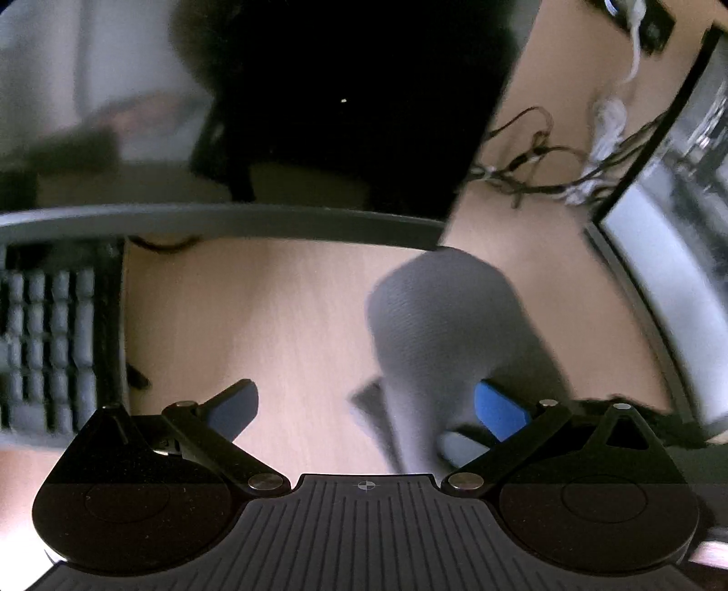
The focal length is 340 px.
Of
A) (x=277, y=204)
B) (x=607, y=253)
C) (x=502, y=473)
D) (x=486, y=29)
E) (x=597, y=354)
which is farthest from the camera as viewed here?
(x=607, y=253)

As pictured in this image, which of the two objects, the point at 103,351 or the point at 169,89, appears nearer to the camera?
the point at 169,89

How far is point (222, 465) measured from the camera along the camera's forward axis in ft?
0.21

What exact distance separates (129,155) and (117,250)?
81 mm

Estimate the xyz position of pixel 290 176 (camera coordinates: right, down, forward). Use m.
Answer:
(-0.030, -0.052, 0.133)

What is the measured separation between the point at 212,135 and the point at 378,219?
83 millimetres

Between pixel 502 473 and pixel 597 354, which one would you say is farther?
pixel 597 354

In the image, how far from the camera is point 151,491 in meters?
0.05

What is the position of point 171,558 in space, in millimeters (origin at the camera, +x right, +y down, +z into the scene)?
(-30, 40, 35)

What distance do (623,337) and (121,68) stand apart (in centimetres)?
49.0

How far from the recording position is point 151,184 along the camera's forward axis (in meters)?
0.12

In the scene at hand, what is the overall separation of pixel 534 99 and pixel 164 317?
43.1 centimetres

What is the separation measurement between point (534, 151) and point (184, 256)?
0.40 m

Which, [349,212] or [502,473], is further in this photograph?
[349,212]

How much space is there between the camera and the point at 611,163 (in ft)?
1.24

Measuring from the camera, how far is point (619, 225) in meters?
0.37

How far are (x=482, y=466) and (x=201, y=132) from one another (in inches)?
5.59

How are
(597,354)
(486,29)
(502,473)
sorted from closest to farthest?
(502,473)
(486,29)
(597,354)

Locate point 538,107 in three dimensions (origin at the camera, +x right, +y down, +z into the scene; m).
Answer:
(0.208, -0.234, 0.320)

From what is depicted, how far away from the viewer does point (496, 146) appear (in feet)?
1.19

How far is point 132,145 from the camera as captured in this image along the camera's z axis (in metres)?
0.10

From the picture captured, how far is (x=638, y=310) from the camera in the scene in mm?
367

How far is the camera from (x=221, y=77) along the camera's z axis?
0.10 m
